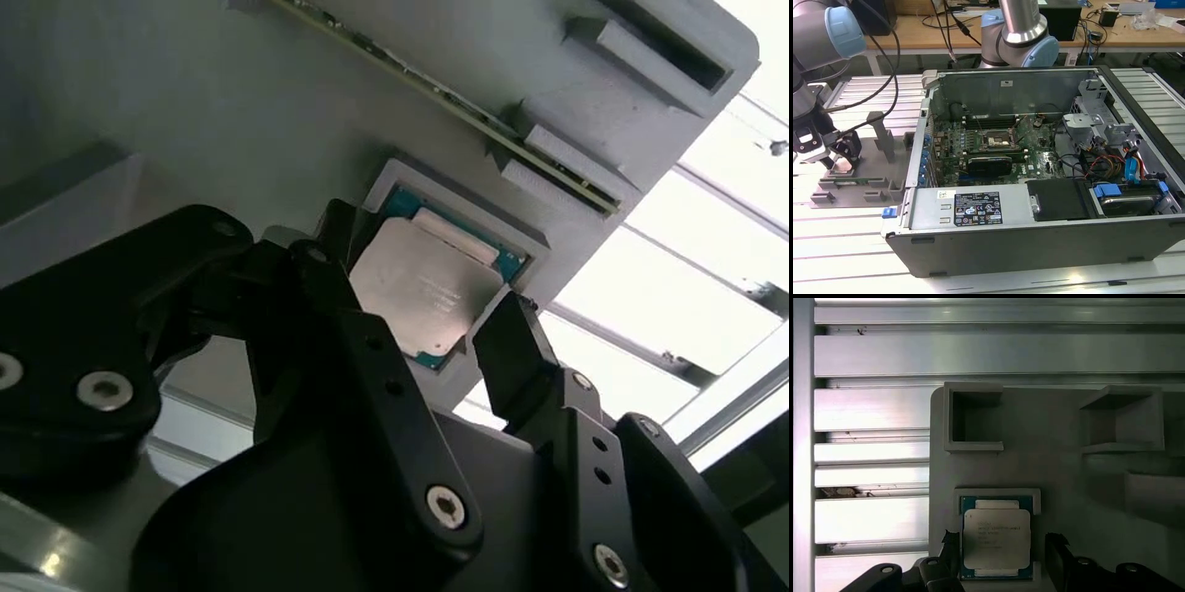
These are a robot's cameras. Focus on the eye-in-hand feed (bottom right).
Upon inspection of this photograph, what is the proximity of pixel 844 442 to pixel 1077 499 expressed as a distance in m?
0.17

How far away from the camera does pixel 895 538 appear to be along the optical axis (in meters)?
0.17

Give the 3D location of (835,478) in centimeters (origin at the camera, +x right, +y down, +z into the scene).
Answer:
(-11.0, 2.2, 17.4)

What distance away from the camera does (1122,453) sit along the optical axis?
166mm

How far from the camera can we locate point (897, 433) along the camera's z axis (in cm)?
17.7

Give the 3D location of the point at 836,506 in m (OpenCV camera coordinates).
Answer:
(-0.108, 0.042, 0.172)

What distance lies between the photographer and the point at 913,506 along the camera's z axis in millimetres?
174

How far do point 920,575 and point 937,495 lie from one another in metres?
0.07

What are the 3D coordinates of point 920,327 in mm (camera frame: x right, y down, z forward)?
(-51, -91, 181)

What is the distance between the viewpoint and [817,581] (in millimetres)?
168

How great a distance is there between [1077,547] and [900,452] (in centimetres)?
14.5

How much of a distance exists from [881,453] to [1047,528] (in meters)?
0.13

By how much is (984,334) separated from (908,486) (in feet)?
0.42

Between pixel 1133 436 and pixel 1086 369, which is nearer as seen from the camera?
pixel 1133 436

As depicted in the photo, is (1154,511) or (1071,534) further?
(1071,534)

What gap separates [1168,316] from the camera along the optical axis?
0.624ft

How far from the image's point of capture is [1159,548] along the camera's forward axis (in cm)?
17.5

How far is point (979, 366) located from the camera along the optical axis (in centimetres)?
18.1

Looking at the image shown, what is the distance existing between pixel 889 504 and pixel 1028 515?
9.8 centimetres

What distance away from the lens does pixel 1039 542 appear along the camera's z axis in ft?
0.56

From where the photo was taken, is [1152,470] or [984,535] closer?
[984,535]
